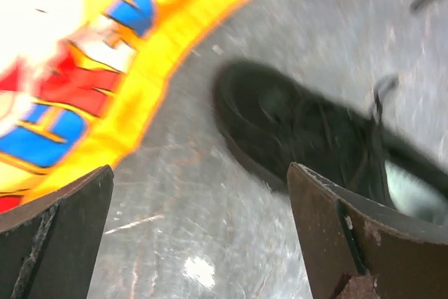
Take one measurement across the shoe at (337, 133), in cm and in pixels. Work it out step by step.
Actual size: about 18.2 cm
Edge pixels: (214, 108), (415, 150)
Apparent size = sqrt((415 - 214)^2 + (150 - 108)^2) = 205 px
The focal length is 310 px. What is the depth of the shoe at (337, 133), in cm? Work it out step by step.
Distance from the camera = focal length * actual size / apparent size = 310 * 18.2 / 205 = 27.5 cm
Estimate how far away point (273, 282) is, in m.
0.32
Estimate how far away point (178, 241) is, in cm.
33.6
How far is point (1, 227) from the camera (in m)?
0.07
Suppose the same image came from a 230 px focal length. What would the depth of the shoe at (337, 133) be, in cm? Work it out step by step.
Distance from the camera = focal length * actual size / apparent size = 230 * 18.2 / 205 = 20.4 cm
